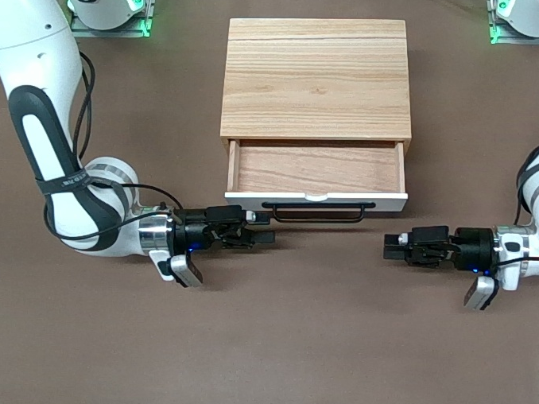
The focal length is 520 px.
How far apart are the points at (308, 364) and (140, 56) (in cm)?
81.6
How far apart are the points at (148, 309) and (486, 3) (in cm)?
107.6
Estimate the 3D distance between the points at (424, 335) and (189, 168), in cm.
61.5
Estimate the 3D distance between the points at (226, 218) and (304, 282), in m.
0.278
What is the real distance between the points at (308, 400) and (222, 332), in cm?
21.5
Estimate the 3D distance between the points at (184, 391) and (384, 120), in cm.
63.9
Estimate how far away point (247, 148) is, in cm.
102.7
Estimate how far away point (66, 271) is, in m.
1.075
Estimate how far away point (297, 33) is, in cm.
100.9
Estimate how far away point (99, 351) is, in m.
1.022
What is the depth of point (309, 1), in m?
1.289
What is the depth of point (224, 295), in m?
1.062
